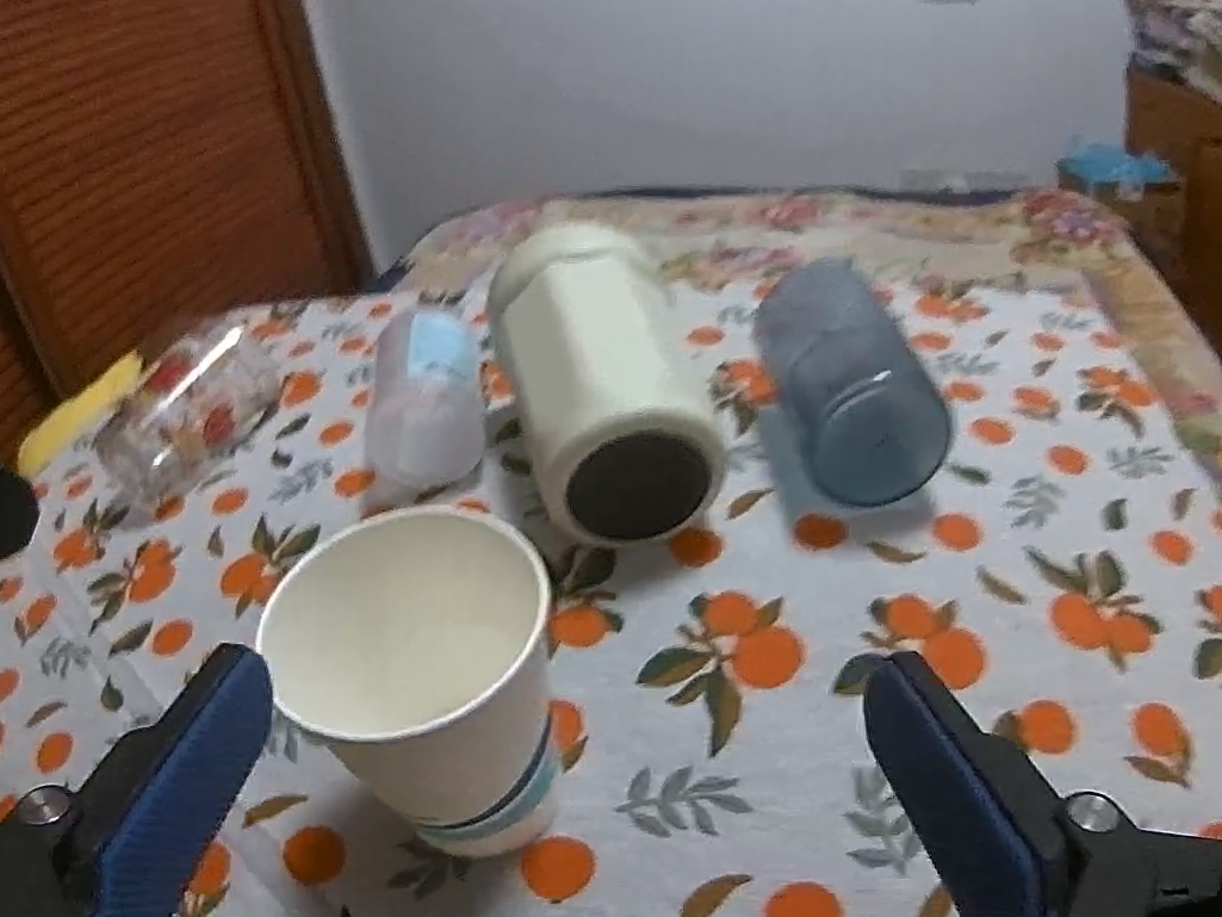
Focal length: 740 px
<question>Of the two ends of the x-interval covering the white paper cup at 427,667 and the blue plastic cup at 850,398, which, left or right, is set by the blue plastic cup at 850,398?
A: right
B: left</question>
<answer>A</answer>
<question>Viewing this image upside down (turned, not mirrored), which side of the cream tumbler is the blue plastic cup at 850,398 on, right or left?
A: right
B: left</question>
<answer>B</answer>
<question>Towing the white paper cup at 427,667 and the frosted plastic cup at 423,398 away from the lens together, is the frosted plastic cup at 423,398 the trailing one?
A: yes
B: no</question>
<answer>B</answer>
